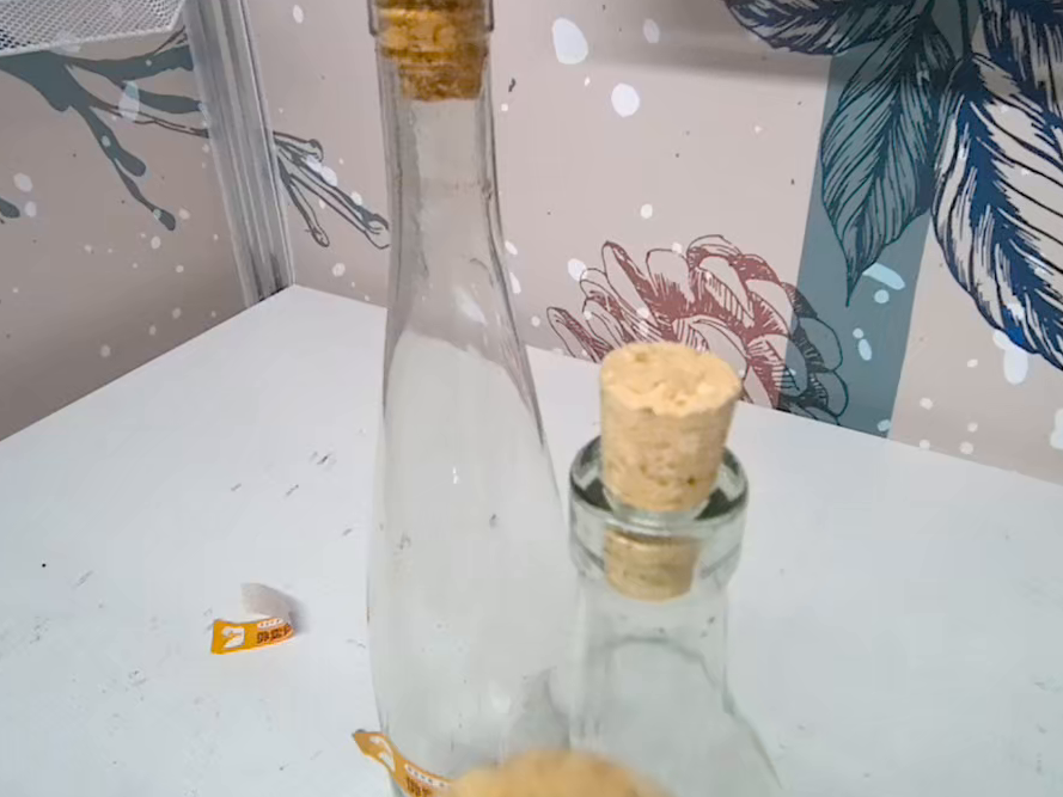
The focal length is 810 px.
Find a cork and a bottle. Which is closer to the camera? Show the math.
Cork: pixel (434, 19), depth ≈ 18.1 cm
Bottle: pixel (465, 572), depth ≈ 23.8 cm
Comparison: 18.1 < 23.8
Answer: cork
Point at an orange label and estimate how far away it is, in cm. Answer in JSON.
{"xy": [234, 637], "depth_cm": 44.7}
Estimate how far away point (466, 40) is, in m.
0.186
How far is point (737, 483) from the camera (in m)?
0.136
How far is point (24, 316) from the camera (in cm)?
67.0
